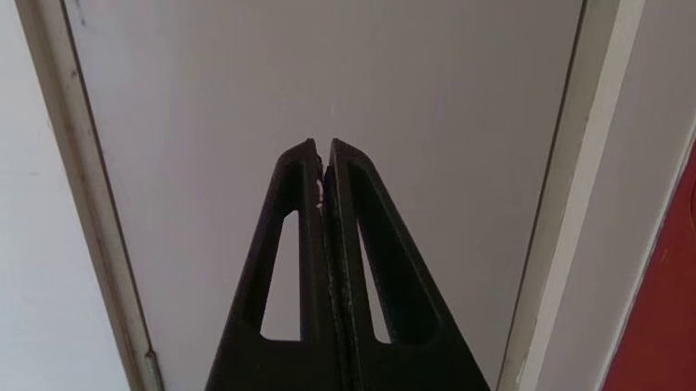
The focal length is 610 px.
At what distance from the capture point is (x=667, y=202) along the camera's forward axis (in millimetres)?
708

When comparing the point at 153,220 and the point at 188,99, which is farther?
the point at 153,220

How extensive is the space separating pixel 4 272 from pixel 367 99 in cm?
49.0

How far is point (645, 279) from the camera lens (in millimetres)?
763

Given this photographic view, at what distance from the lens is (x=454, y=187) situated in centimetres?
72.8

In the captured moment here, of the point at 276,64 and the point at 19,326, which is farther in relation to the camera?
the point at 19,326

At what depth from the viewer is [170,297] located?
796 millimetres

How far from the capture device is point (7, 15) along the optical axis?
53.2 cm

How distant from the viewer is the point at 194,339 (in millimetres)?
846

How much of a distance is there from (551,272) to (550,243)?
43mm

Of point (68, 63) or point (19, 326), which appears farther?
point (19, 326)

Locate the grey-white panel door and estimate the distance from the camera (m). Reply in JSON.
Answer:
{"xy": [322, 11], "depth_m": 0.594}

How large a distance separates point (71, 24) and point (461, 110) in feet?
1.36

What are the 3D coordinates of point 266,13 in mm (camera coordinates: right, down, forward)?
(-81, -179, 589)

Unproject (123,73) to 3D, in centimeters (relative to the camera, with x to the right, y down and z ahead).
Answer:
(-23.4, -12.9, 61.0)

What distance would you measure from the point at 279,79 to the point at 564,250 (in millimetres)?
399

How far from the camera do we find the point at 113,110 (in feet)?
2.08

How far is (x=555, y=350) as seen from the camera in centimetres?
84.6
